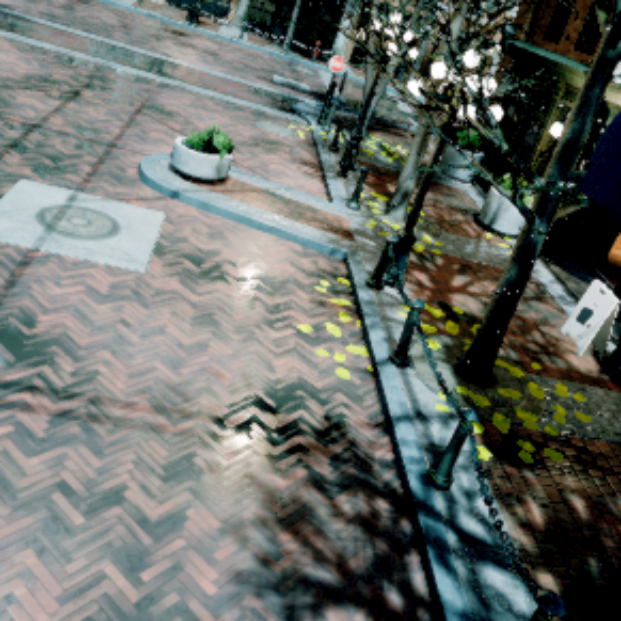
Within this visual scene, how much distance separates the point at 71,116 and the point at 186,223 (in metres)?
4.69

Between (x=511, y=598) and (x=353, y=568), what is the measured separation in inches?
51.0

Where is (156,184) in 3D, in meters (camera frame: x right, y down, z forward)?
(-2.49, -2.14, 11.43)

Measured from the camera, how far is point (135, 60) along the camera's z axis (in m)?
19.6

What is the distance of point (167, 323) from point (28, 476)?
2.67m

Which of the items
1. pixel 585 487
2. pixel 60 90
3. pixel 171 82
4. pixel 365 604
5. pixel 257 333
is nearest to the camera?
pixel 365 604

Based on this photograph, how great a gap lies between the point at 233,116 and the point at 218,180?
5.93 m

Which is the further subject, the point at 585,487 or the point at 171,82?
the point at 171,82

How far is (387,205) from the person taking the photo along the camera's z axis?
13436mm

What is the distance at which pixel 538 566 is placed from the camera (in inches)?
244

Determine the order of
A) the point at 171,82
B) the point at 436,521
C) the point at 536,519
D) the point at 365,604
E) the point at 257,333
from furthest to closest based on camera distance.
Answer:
the point at 171,82, the point at 257,333, the point at 536,519, the point at 436,521, the point at 365,604

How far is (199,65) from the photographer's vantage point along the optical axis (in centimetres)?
2192

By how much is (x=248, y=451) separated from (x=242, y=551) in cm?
113

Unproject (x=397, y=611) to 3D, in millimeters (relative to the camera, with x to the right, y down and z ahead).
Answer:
(702, 2231, 5580)

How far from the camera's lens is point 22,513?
18.0 feet

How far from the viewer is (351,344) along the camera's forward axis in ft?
29.1

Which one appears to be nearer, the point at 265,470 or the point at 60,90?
the point at 265,470

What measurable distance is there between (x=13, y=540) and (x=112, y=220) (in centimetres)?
558

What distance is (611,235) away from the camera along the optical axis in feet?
45.4

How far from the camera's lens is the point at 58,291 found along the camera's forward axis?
810 centimetres

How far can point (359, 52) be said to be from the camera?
33.5 m

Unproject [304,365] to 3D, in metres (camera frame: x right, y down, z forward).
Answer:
(-0.04, 0.58, 8.15)

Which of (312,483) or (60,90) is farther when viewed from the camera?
(60,90)
